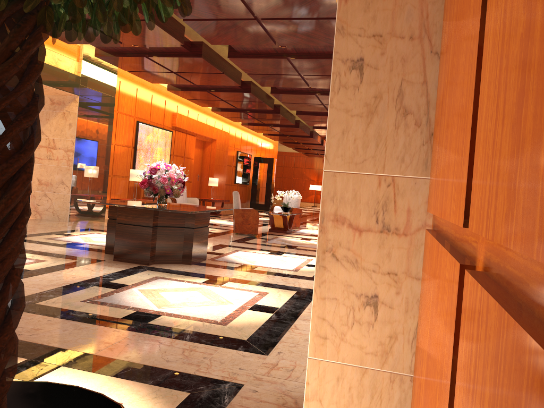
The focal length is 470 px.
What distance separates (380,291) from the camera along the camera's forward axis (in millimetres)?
1447

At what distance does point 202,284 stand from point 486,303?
4898 millimetres

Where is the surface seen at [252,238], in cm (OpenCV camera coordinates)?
(-42, 114, 1008)

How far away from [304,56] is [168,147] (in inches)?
297

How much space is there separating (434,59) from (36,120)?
119 cm

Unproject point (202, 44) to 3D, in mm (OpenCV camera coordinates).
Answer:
(-1225, -2461, 8257)

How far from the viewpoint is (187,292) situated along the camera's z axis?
15.4 feet

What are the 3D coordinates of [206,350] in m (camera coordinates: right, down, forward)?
(-0.44, 1.11, 3.15)

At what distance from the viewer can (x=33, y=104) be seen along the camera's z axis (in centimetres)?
57

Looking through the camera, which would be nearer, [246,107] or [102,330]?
[102,330]

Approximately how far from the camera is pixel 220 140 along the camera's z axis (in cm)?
1819

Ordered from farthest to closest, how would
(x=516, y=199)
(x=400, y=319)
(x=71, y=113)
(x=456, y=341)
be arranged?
(x=71, y=113), (x=400, y=319), (x=456, y=341), (x=516, y=199)

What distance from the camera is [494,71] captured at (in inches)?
20.2

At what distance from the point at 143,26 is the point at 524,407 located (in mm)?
7213

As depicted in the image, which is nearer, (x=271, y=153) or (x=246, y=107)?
(x=246, y=107)

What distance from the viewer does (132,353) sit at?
299cm

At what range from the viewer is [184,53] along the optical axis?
8.33 metres

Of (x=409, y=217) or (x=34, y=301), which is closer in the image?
(x=409, y=217)

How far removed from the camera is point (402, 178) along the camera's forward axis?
144 cm

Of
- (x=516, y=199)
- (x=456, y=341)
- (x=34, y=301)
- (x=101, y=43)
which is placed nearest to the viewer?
(x=516, y=199)

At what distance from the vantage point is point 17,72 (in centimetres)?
54

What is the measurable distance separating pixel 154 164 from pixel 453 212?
6.12 m

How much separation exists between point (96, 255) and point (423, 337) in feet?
19.6
